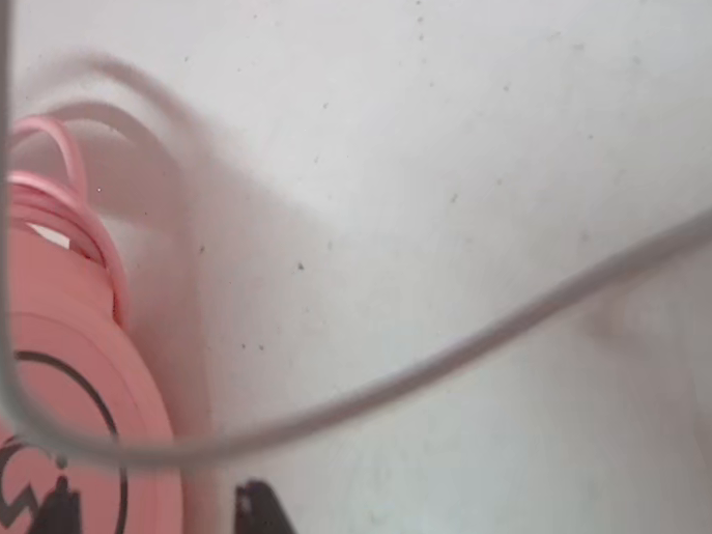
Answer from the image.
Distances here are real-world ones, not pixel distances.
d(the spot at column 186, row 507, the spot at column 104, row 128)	5.1 inches.
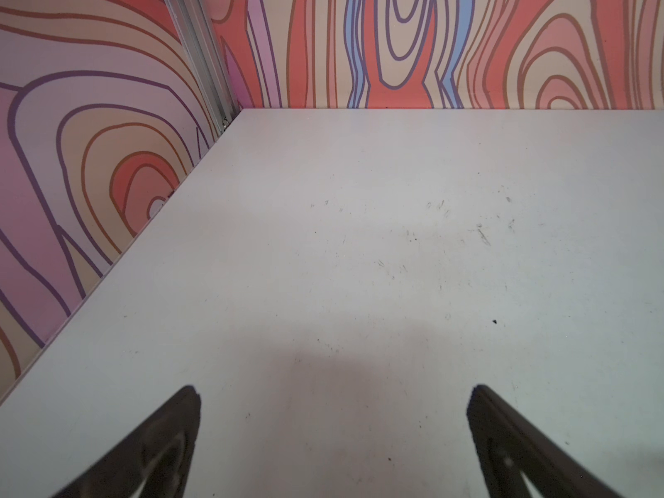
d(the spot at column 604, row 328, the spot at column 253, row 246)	9.9 inches.
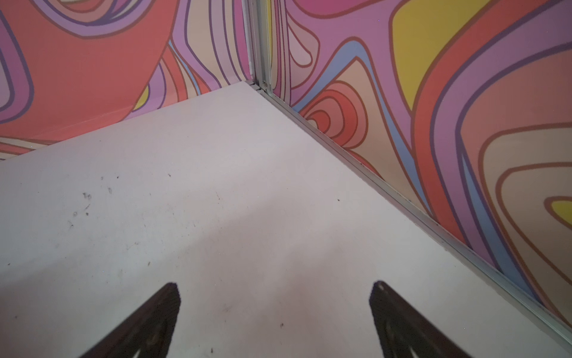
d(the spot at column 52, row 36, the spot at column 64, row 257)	12.1 inches.
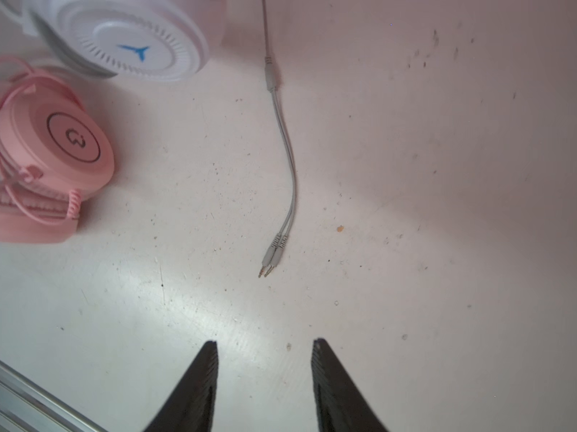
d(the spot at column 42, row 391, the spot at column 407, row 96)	21.6 inches.
